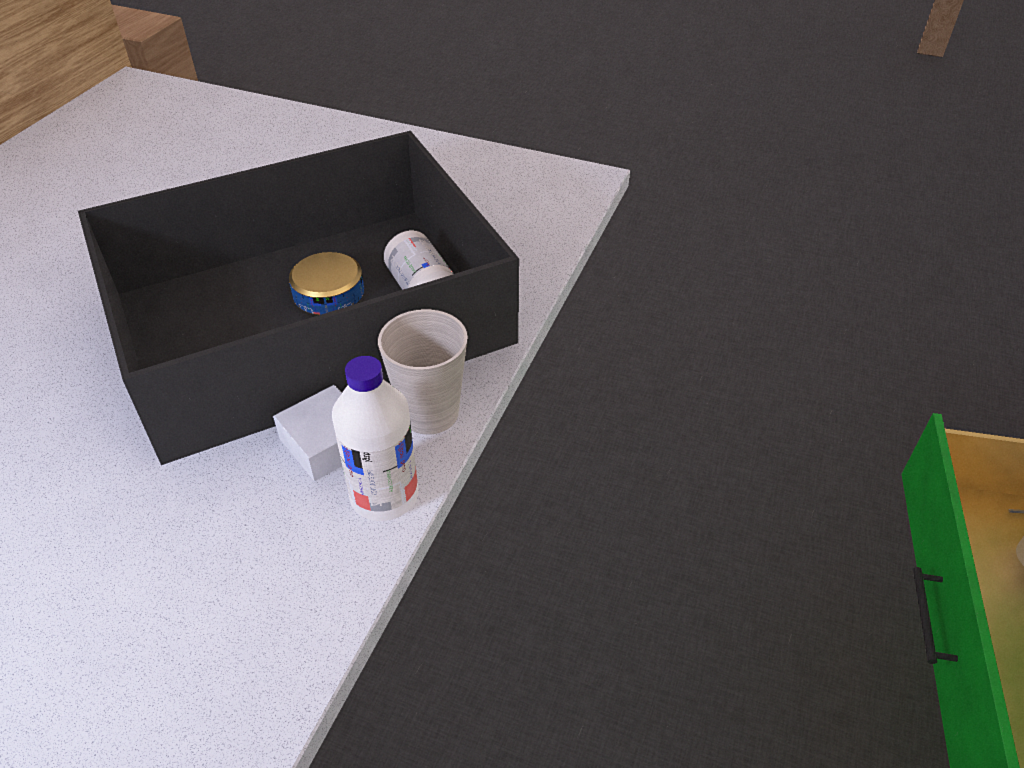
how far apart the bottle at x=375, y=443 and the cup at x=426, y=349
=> 181 mm
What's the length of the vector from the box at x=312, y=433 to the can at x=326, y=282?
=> 234 mm
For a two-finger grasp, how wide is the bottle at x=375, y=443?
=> 63 mm
